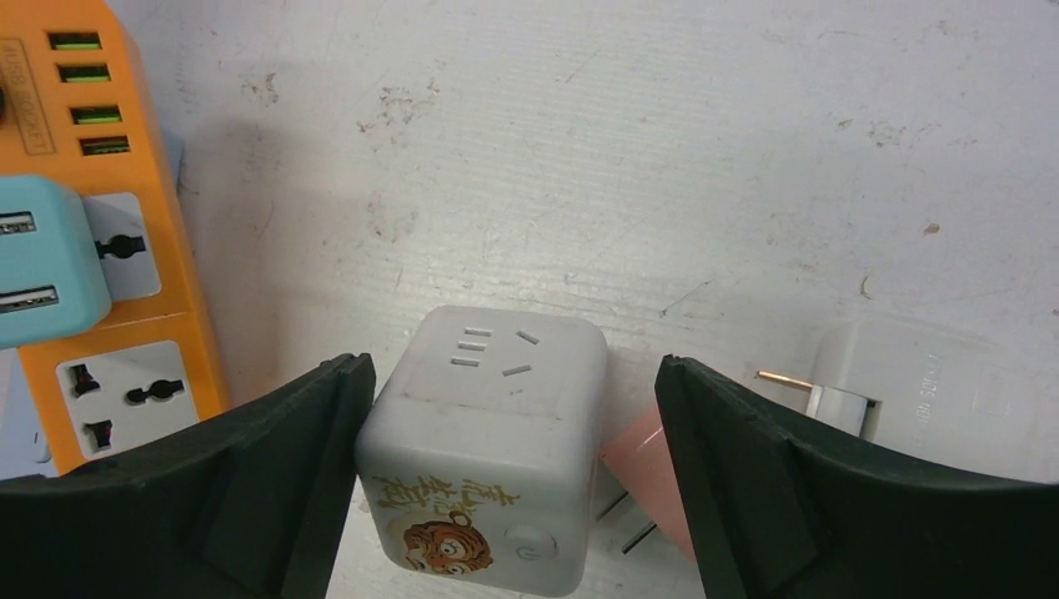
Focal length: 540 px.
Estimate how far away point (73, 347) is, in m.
0.169
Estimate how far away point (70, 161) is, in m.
0.164
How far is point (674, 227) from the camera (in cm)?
19.6
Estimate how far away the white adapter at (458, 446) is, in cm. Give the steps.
Actual span ≈ 5.5 cm
Edge pixels: (358, 436), (595, 460)
Span in pixels = √((595 - 358)² + (460 - 436)²) = 238 px
Distance = focal length × actual span / span in pixels = 540 × 5.5 / 238 = 12.5 cm
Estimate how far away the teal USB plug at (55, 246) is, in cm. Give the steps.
Actual span ≈ 3.8 cm
Edge pixels: (55, 184), (55, 337)
Span in pixels = 337 - 184 = 153 px
Distance = focal length × actual span / span in pixels = 540 × 3.8 / 153 = 13.4 cm
